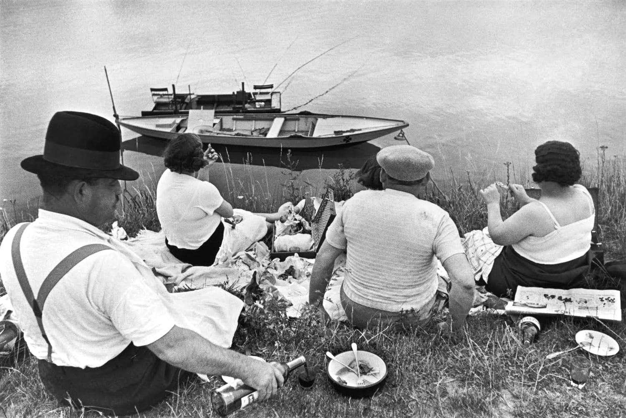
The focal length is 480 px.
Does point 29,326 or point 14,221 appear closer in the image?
point 29,326

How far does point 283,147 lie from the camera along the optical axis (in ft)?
42.9

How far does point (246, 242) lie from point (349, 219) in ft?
7.11

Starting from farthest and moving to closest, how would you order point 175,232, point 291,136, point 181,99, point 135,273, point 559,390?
point 181,99
point 291,136
point 175,232
point 559,390
point 135,273

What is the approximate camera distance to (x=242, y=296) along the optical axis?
136 inches

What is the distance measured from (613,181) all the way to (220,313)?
18.3 ft

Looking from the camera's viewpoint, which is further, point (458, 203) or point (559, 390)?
point (458, 203)

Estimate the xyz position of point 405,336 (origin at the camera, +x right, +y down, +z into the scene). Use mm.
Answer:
(560, 770, 2934)

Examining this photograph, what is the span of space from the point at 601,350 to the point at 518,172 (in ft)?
28.5

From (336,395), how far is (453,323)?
883 millimetres

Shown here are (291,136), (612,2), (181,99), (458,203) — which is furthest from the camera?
(612,2)

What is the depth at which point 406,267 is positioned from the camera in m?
2.84

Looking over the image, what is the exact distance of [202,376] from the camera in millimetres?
2641

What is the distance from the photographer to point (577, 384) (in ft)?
8.34

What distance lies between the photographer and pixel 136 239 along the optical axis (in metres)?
5.03

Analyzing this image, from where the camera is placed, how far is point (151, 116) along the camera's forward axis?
15.0 meters

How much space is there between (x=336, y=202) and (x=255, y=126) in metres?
9.16

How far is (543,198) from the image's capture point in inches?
131

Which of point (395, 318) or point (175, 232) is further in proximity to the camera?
point (175, 232)

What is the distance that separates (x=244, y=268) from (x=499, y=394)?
2.42m

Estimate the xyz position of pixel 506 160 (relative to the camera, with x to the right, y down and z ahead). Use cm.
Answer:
(503, -125, 1257)

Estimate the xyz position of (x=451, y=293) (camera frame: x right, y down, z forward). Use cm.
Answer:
(80, 49, 281)

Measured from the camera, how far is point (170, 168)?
407 cm
